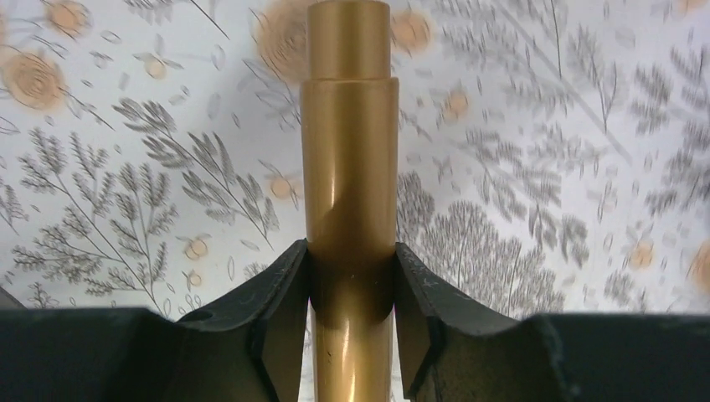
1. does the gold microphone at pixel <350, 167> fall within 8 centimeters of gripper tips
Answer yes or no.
yes
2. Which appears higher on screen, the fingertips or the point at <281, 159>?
the point at <281, 159>
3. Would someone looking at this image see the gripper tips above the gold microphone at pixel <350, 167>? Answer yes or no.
no
